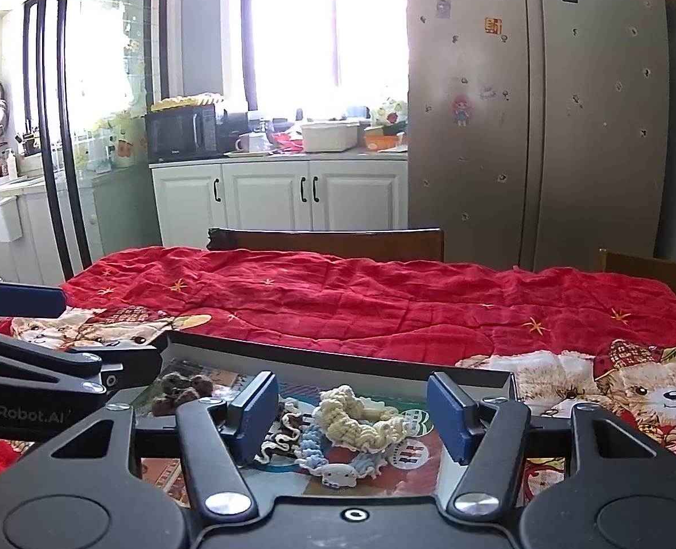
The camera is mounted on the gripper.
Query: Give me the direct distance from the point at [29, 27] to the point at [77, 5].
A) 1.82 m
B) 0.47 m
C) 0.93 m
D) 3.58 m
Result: A
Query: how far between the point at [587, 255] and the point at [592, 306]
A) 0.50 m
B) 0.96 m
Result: B
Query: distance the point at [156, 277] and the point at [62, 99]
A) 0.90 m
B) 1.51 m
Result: B
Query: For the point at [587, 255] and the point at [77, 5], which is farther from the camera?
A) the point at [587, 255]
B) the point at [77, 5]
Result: B
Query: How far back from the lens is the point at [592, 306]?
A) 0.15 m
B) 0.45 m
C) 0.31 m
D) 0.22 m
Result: B
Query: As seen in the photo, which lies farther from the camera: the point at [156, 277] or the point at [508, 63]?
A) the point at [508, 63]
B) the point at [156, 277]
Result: A
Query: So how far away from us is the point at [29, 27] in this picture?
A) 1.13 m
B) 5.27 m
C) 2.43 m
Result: C
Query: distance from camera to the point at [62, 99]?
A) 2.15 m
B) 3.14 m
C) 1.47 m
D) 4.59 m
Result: C
